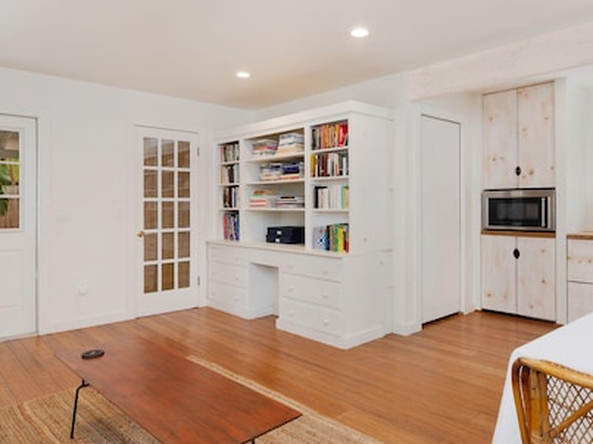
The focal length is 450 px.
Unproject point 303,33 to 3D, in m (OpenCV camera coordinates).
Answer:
(0.06, -1.33, 3.17)

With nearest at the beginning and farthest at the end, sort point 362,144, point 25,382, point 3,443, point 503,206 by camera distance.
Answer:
point 3,443
point 25,382
point 362,144
point 503,206

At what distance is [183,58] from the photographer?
3802 millimetres

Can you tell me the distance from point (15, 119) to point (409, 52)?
3556mm

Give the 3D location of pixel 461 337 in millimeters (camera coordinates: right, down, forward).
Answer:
(1498, 1044, 3948)

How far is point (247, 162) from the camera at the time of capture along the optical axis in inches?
197

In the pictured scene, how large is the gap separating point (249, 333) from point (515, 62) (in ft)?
10.7

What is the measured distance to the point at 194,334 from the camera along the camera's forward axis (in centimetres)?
430

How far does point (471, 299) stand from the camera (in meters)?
4.85

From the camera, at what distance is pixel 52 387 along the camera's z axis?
3186mm

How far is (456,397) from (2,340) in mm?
3908

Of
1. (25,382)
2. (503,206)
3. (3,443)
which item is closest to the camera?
(3,443)

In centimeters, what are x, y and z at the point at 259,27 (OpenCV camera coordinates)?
(-24, -133, 309)

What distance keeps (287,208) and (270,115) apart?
1598 millimetres

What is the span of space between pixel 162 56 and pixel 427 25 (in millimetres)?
2117

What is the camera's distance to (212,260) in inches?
212

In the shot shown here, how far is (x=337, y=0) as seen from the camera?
2636 mm

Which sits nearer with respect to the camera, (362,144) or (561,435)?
(561,435)

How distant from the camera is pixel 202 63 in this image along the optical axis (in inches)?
155

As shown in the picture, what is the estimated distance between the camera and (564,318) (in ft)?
13.5

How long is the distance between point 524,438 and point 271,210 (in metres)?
4.26

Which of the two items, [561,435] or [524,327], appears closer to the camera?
[561,435]

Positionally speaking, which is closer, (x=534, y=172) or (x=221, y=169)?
(x=534, y=172)
